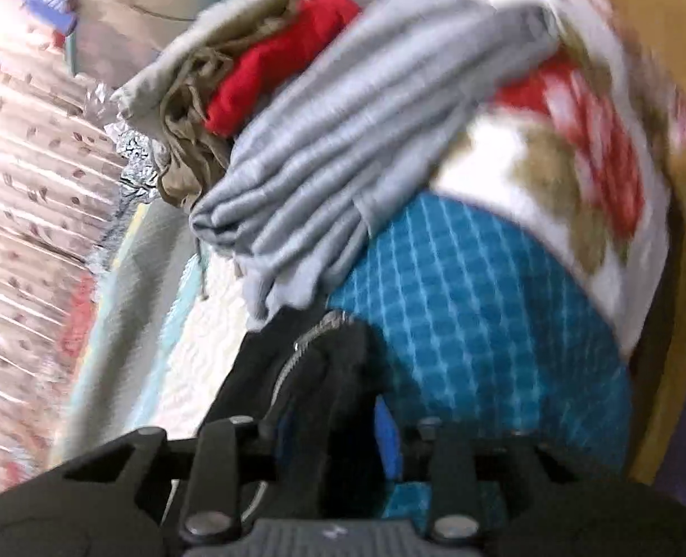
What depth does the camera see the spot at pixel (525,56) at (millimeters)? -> 229 millimeters
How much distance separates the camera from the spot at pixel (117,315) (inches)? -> 28.0 inches
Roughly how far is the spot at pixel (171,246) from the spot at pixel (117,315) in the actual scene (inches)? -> 6.7 inches
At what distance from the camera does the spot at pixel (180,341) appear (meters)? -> 0.554 meters
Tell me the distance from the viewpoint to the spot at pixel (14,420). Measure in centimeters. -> 114.6 centimeters
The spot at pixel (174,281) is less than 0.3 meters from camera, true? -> no
